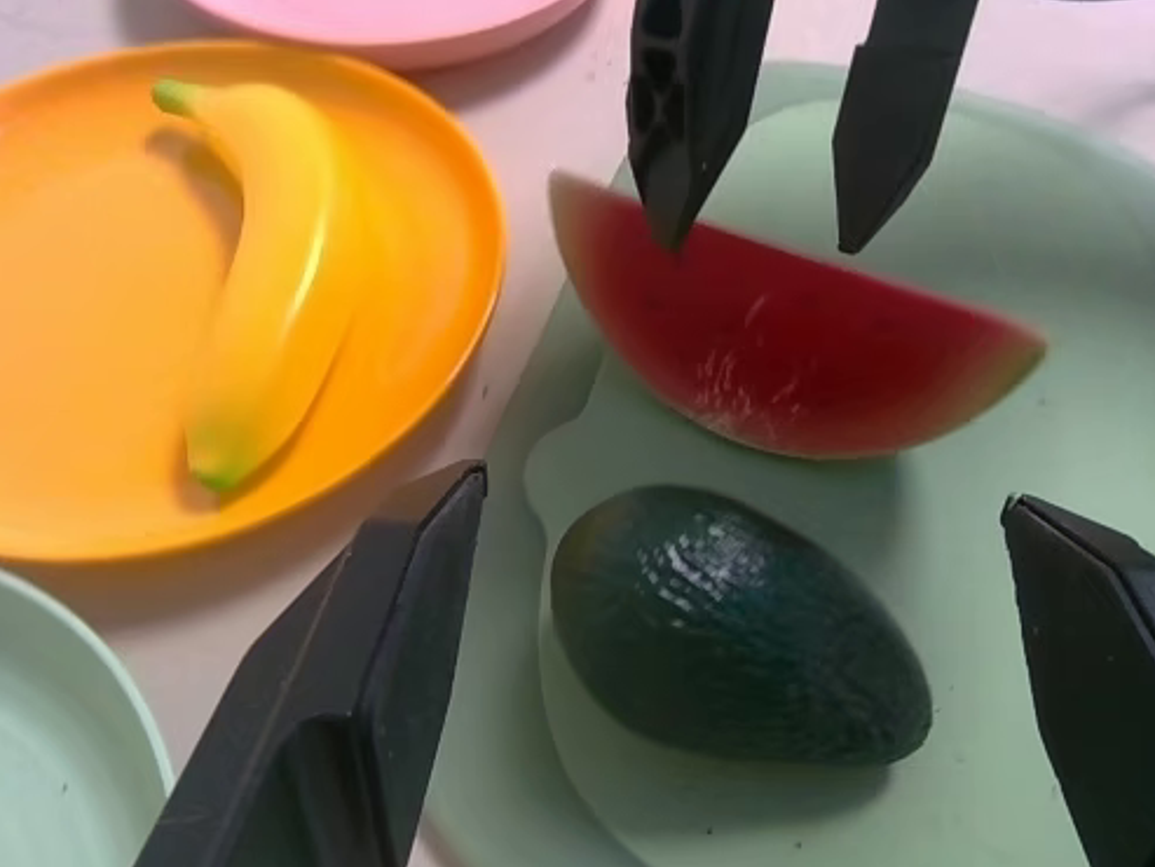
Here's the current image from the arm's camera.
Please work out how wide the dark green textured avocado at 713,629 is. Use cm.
5.2 centimetres
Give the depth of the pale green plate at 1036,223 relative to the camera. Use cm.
34.1 centimetres
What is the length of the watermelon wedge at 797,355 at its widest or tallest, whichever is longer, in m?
0.107 metres
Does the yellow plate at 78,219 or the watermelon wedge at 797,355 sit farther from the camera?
the yellow plate
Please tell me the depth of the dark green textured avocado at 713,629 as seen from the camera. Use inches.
7.4 inches
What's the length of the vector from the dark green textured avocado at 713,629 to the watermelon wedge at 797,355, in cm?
6.7 centimetres
